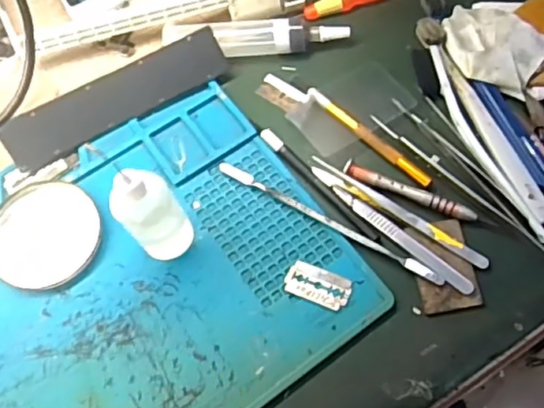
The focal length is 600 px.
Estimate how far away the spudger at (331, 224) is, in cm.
39.8
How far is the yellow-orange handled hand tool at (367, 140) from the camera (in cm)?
42.7
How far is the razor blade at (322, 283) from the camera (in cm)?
38.1
